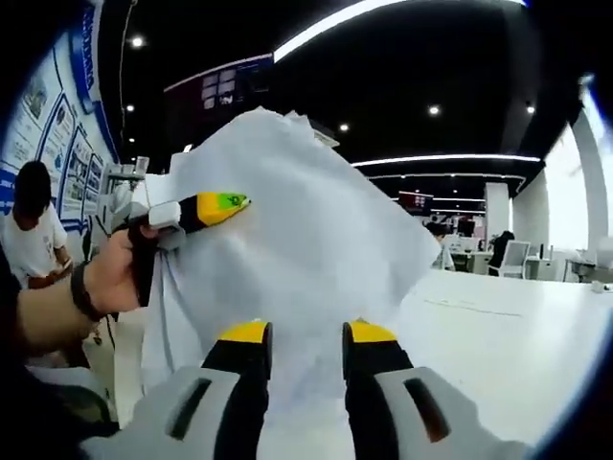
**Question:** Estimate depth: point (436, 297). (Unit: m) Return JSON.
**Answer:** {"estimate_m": 0.444}

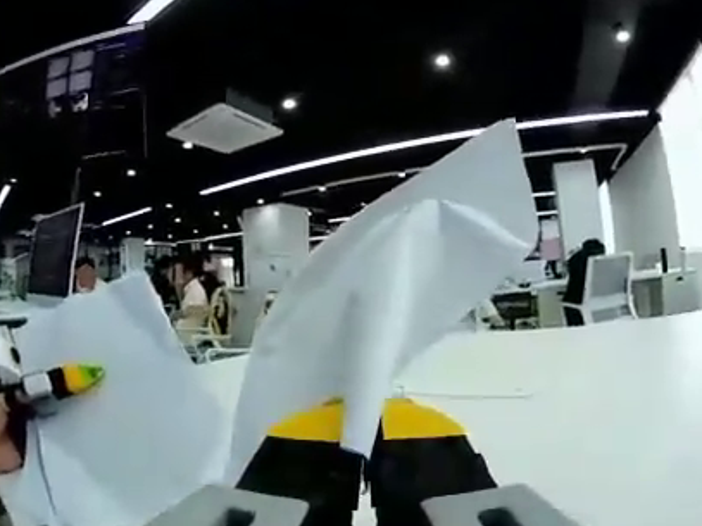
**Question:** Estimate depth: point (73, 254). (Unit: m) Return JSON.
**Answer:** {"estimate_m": 0.657}

